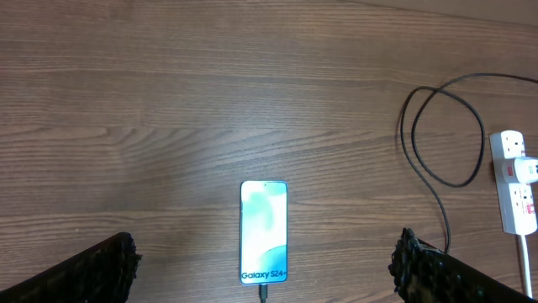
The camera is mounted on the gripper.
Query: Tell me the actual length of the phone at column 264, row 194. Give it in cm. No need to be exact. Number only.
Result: 16
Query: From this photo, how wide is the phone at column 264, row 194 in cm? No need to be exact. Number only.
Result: 7
